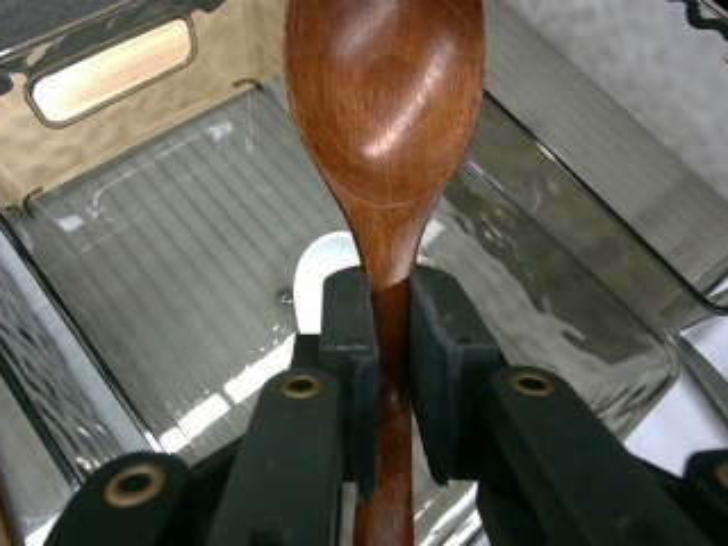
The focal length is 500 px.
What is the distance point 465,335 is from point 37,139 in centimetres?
24.4

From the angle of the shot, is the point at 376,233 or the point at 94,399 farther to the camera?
the point at 94,399

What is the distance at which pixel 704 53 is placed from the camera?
27.7 cm

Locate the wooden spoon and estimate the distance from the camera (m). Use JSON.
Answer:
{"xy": [387, 103], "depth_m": 0.083}

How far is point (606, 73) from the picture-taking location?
12.86 inches

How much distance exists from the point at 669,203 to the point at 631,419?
0.191 meters

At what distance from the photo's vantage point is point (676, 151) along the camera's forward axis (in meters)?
0.317

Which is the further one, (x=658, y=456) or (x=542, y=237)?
(x=658, y=456)

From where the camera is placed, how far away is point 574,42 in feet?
1.090

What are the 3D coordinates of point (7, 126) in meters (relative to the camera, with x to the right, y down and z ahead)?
(-0.161, -0.067, 0.216)

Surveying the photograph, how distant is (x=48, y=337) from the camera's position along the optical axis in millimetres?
220

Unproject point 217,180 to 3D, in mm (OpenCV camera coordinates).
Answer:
(-80, -50, 267)

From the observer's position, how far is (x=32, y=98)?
215mm

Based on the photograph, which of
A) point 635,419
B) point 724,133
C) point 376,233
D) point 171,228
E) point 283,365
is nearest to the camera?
point 376,233

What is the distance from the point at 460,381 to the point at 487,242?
20.6 cm

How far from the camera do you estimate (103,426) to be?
208 mm

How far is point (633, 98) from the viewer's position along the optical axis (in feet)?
1.054

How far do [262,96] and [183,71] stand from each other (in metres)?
0.050
